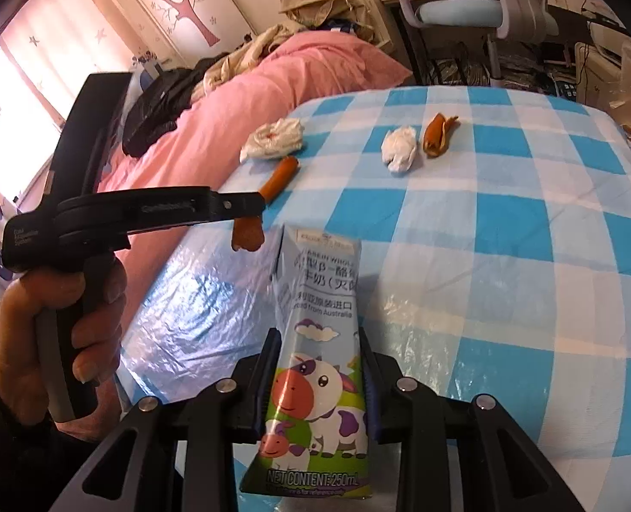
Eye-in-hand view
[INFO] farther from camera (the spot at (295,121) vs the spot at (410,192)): spot at (295,121)
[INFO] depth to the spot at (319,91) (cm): 45.6
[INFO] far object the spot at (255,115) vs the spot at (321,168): spot at (255,115)
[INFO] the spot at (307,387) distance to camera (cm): 8.1
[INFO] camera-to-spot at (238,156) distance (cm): 35.2
